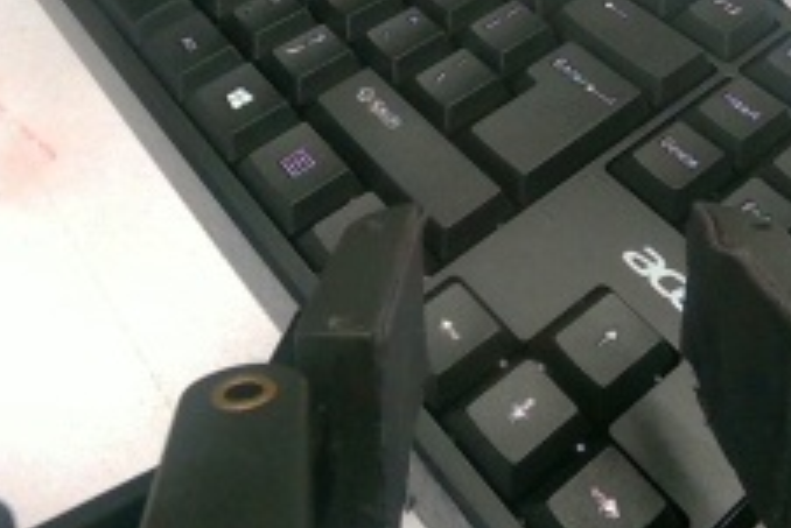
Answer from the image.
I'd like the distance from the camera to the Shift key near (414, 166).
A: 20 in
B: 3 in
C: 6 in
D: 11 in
C
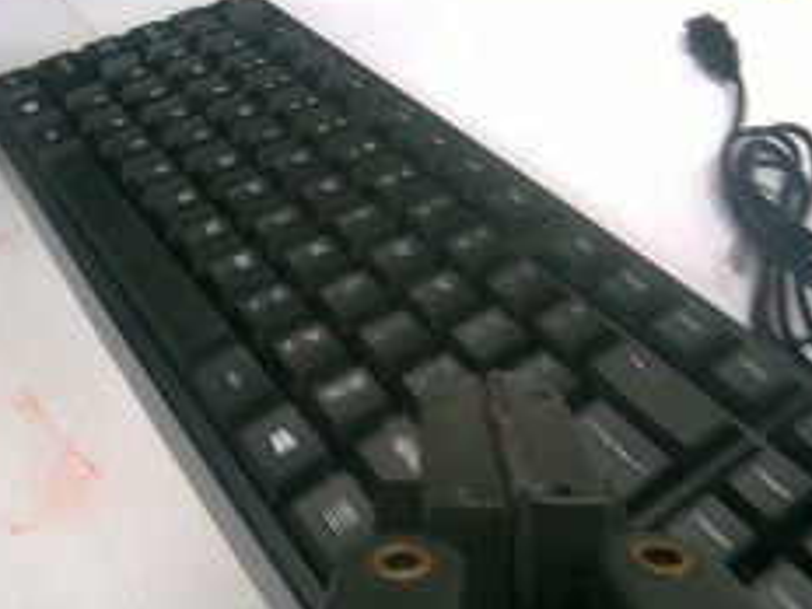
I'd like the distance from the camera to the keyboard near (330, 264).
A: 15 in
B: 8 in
B
